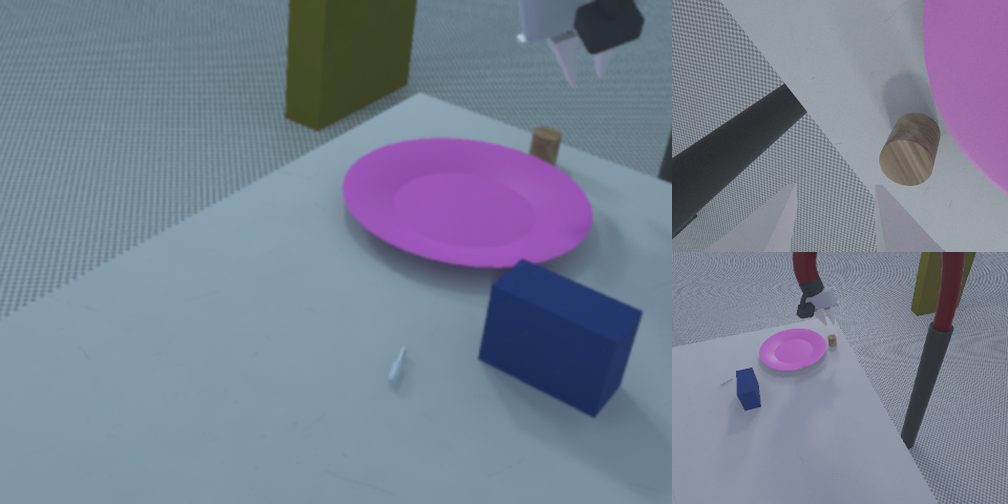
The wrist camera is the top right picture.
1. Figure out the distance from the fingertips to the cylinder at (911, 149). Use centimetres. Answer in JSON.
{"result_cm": 7.6}
